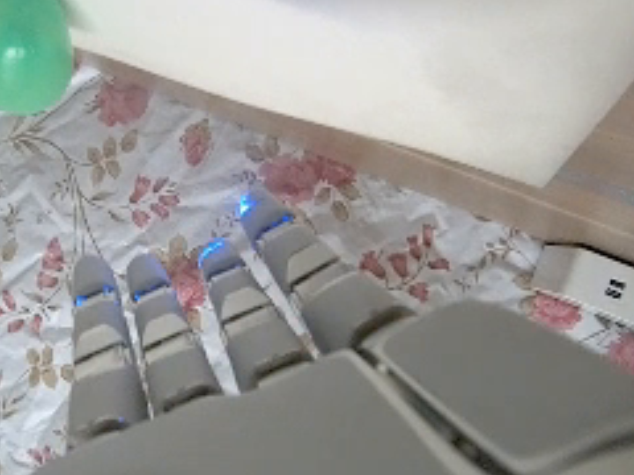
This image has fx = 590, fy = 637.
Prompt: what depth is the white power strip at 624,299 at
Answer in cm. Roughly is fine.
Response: 60 centimetres

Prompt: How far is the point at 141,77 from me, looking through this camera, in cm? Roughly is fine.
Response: 59 centimetres

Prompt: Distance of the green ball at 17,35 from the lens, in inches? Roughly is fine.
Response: 12 inches

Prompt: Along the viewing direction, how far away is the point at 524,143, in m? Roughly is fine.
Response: 0.31 metres

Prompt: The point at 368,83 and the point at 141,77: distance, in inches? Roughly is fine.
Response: 15 inches

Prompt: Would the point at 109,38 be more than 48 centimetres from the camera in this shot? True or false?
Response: False

